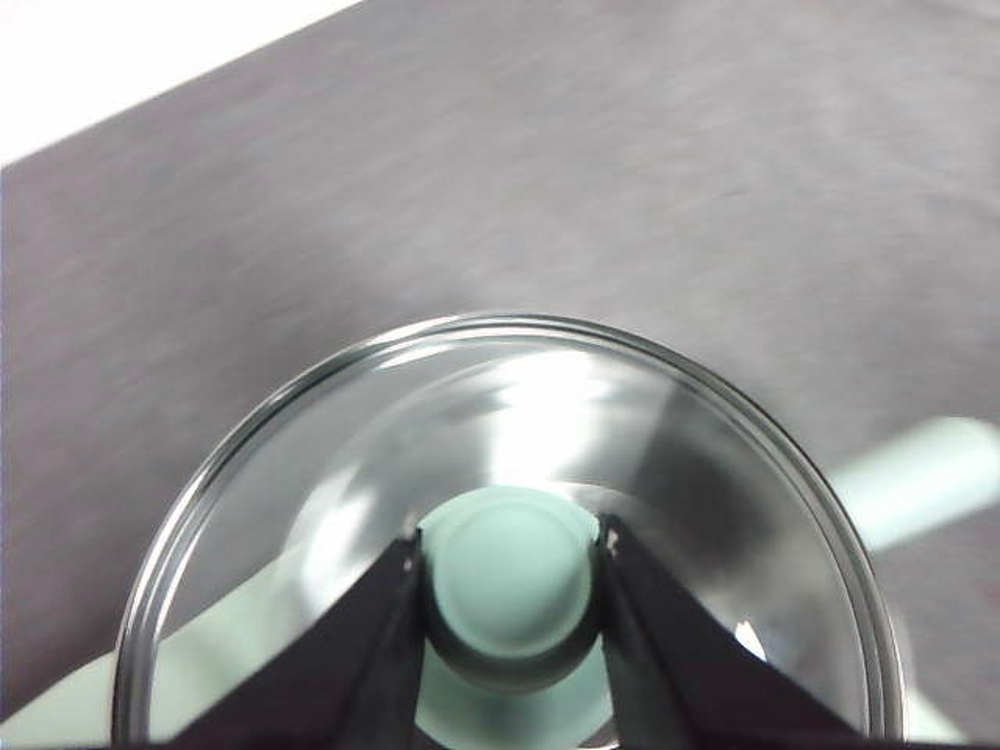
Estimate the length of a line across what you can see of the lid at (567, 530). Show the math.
Real span ~ 15.3 cm
Edge pixels: (164, 525), (855, 535)
Span in pixels = sqrt((855 - 164)**2 + (535 - 525)**2) = 691 px
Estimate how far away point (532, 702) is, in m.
0.12
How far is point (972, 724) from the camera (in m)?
0.31
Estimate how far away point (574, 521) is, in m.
0.12
